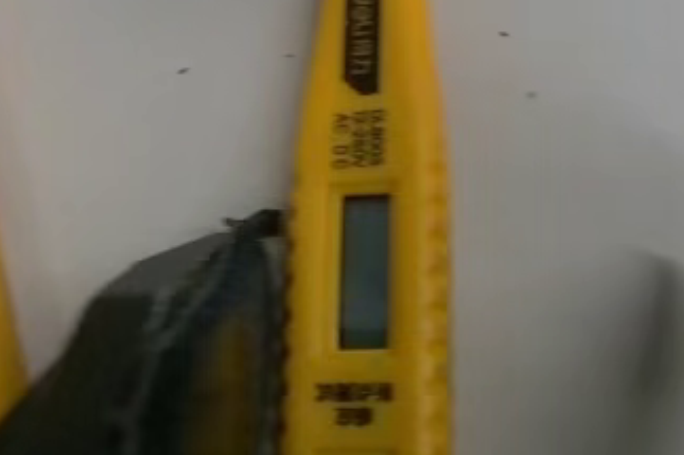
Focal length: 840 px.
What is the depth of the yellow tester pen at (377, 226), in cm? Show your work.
Physical size ~ 1.8 cm
Edge pixels: (291, 226), (449, 226)
Size in the image = 449 - 291 = 158 px
Depth = focal length * physical size / size in the image = 840 * 1.8 / 158 = 9.6 cm
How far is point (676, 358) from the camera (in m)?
0.100
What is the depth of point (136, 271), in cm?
8.6
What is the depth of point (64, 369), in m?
0.068
